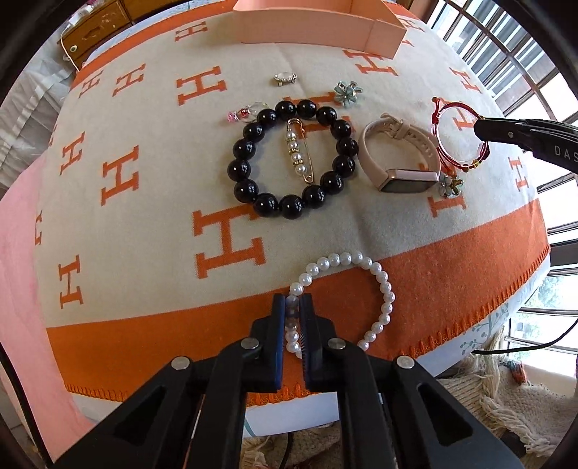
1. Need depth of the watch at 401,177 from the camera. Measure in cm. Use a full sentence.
The estimated depth of the watch at 401,177 from the camera is 12.3 cm.
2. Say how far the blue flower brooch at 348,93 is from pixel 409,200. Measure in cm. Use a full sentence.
The straight-line distance between the blue flower brooch at 348,93 and pixel 409,200 is 9.7 cm.
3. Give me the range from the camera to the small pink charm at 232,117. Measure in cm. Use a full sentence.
Along the camera's viewing axis, the small pink charm at 232,117 is 14.9 cm out.
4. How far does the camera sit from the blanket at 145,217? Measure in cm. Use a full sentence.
The blanket at 145,217 appears at a camera distance of 14.0 cm.
